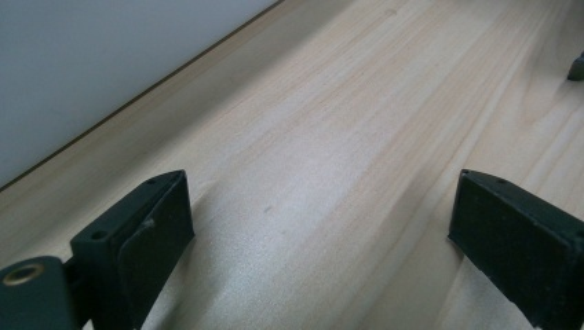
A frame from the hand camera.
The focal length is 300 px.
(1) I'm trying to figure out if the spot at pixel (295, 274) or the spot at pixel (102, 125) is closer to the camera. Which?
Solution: the spot at pixel (295, 274)
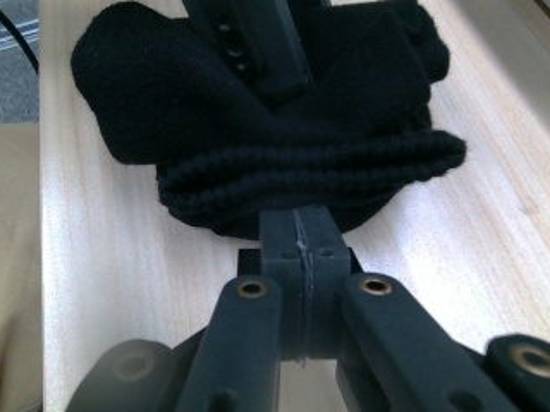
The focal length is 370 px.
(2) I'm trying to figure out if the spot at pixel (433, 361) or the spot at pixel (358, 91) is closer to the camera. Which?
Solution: the spot at pixel (433, 361)
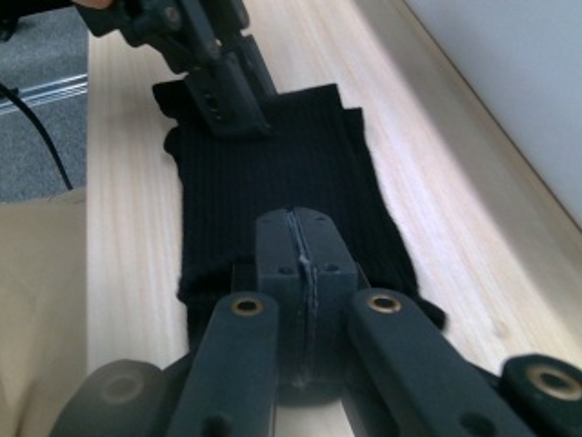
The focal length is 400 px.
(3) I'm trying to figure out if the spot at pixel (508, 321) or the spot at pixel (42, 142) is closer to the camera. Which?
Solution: the spot at pixel (508, 321)
